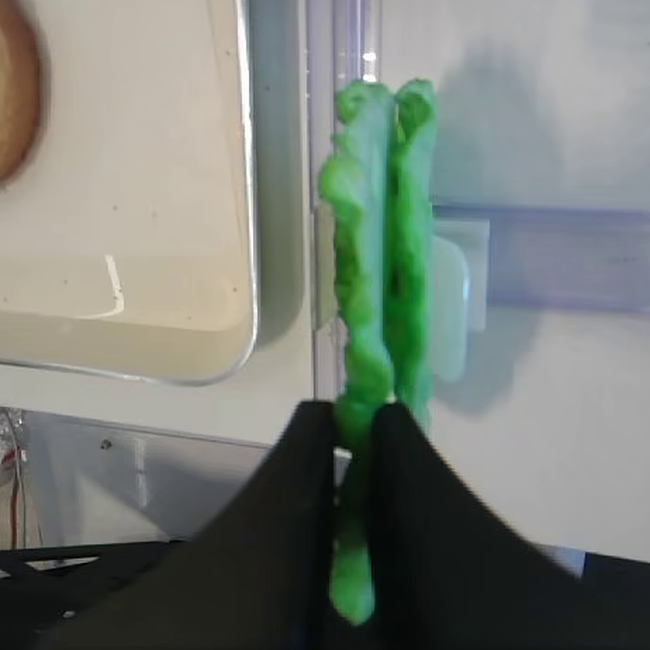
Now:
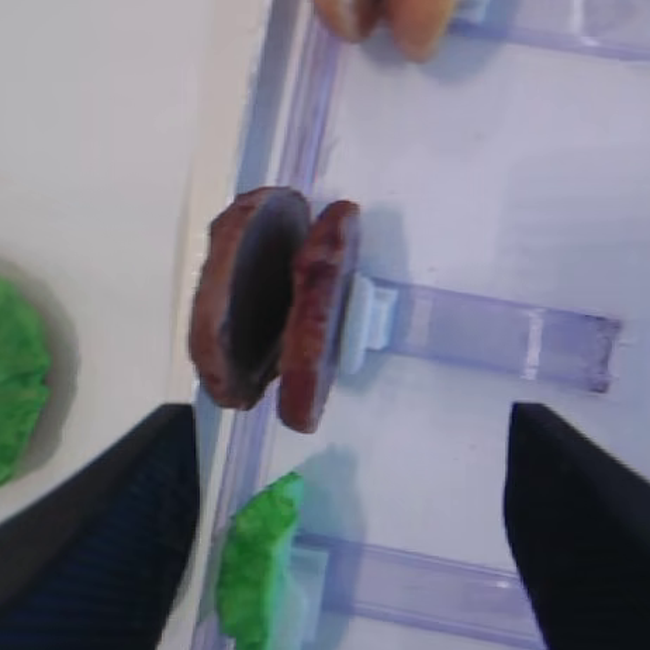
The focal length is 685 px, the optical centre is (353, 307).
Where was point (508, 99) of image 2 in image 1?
out of view
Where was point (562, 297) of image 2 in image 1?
out of view
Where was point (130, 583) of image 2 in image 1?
on the gripper
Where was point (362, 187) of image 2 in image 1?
out of view
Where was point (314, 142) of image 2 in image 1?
out of view
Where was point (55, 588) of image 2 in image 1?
on the gripper
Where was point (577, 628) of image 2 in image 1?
on the gripper
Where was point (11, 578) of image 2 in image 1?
on the gripper
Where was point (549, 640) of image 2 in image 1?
on the gripper
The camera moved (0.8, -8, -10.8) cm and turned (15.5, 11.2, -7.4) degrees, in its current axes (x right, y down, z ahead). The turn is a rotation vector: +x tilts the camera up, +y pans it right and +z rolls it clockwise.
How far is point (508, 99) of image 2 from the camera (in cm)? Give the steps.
Same point in image 1: out of view, so can't triangulate
Depth by eye ≈ 31.2 cm
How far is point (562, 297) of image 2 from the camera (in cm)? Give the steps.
Same point in image 1: out of view, so can't triangulate
Depth by eye ≈ 31.7 cm
